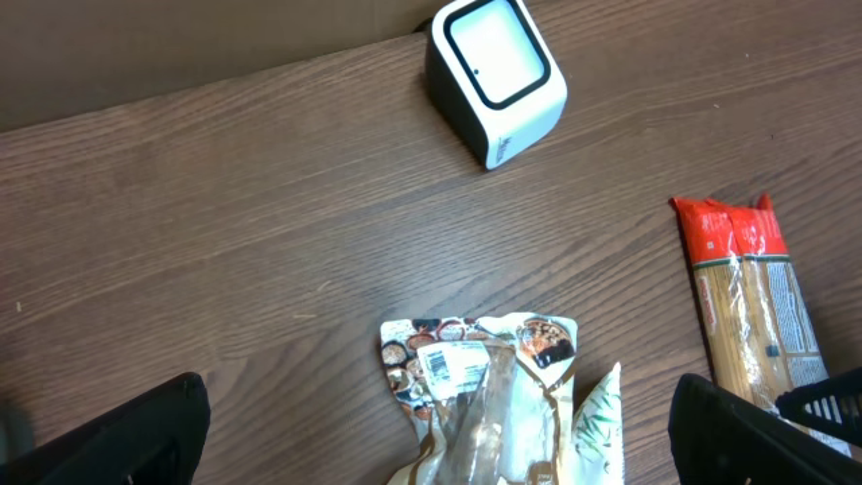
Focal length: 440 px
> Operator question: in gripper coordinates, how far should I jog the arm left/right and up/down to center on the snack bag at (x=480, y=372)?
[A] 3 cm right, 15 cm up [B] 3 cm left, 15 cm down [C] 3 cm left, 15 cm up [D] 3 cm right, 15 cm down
[D] 3 cm right, 15 cm down
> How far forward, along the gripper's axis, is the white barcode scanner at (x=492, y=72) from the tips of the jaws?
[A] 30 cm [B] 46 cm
[A] 30 cm
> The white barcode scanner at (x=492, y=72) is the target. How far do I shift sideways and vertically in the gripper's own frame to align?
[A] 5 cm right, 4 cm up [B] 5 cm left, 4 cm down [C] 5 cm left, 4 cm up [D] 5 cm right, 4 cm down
[A] 5 cm right, 4 cm up
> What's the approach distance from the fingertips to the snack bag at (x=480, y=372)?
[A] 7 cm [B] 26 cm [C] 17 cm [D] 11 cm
[C] 17 cm
